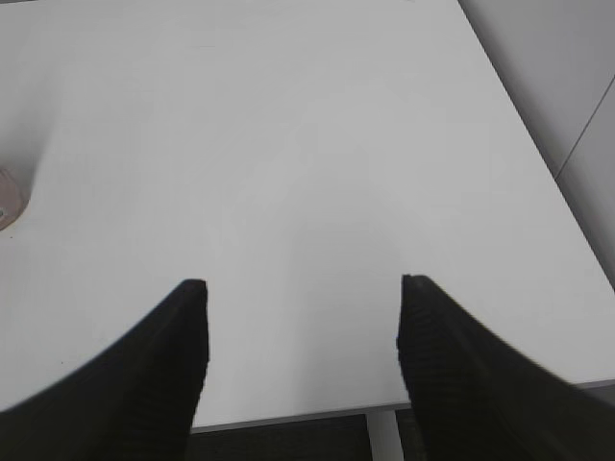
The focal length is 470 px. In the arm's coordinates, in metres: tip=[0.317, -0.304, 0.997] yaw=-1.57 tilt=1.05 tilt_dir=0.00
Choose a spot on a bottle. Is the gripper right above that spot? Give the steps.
Bottle: at (8, 202)
Where the gripper would land: (301, 457)
Gap right in the picture ≈ -0.244 m
Gap up in the picture ≈ 0.195 m
Picture right, in the arm's axes = (cos(yaw), sin(yaw)) = (cos(-1.57), sin(-1.57)) = (0.001, -1.000)
Picture up, in the arm's axes = (-sin(yaw), cos(yaw)) = (1.000, 0.001)
Move = gap right × picture right + gap up × picture up = -0.244 × (0.001, -1.000) + 0.195 × (1.000, 0.001) = (0.195, 0.244) m
Target = tip + move = (0.317, -0.304) + (0.195, 0.244) = (0.512, -0.060) m
Length of the move = √(0.195² + 0.244²) = 0.312 m
Lined up (within 0.02 m)? 0.312 ≥ 0.02, so no
